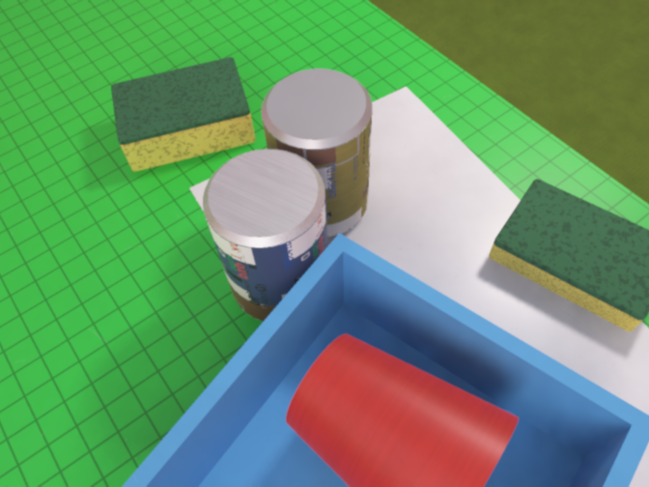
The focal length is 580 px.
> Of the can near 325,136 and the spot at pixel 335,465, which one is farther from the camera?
can near 325,136
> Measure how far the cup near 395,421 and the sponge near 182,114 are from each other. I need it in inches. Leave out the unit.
12.3
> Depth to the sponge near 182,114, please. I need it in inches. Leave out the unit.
19.0
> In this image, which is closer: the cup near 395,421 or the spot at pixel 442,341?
cup near 395,421
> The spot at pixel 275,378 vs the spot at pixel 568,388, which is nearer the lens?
spot at pixel 568,388
